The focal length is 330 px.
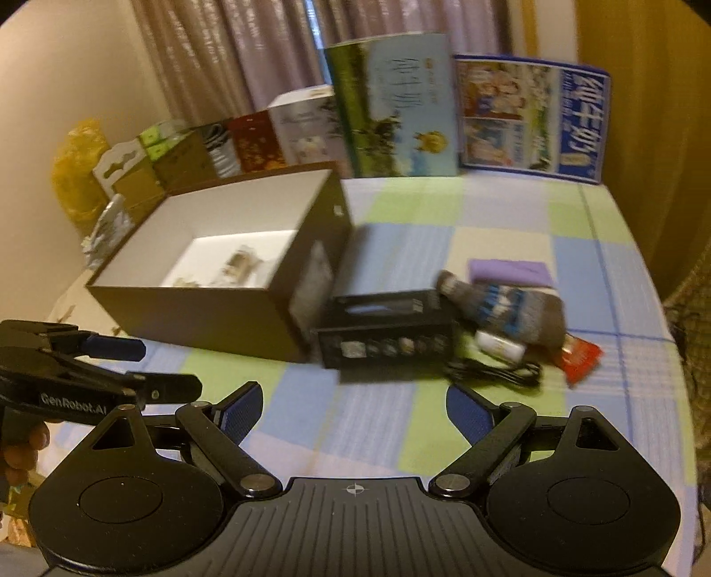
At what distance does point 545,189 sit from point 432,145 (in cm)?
21.6

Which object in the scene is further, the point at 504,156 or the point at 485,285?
the point at 504,156

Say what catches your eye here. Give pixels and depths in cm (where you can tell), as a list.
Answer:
- black box [387, 333]: 28.6 cm
- tabletop [489, 213]: 46.9 cm
- open carton [213, 311]: 31.5 cm
- cable [498, 371]

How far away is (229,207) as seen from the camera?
1.703 ft

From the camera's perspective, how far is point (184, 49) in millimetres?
1213

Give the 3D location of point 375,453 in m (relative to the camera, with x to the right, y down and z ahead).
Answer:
(0.017, 0.130, 0.273)

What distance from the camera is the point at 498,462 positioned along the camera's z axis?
0.207 feet

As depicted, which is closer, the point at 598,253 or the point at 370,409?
the point at 370,409

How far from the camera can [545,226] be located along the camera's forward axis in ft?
1.399

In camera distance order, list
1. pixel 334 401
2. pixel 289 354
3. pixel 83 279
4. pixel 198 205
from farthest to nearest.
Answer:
pixel 83 279 > pixel 198 205 > pixel 289 354 > pixel 334 401

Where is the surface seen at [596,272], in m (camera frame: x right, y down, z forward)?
(0.315, -0.045, 0.350)

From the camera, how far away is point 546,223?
0.431 meters

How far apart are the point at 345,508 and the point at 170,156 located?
138.4 cm

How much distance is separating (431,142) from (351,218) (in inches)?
8.32

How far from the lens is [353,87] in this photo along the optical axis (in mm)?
471

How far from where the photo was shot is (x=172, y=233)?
0.541 metres

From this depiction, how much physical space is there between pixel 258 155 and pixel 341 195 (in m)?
0.317

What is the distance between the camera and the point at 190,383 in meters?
0.187
